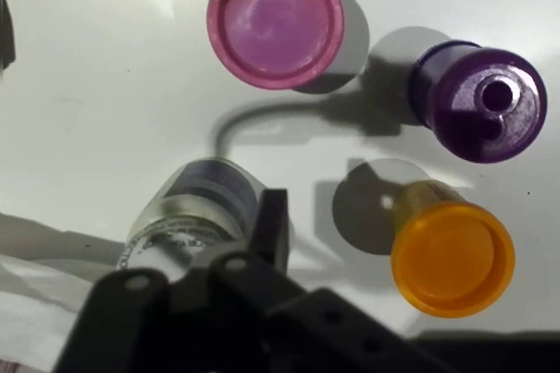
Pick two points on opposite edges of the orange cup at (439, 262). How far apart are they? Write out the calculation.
Real size ~ 5.1 cm
Edges: (413, 307), (474, 205)
Size in pixels = sqrt((474 - 413)**2 + (307 - 205)**2) = 119 px
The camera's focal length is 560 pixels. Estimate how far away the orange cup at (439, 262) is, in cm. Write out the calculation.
Distance = focal length * real size / size in pixels = 560 * 5.1 / 119 = 24.0 cm
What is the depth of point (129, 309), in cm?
9.9
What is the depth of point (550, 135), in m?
0.279
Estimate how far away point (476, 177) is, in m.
0.283
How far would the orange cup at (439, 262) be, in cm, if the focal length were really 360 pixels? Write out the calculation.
Distance = focal length * real size / size in pixels = 360 * 5.1 / 119 = 15.4 cm
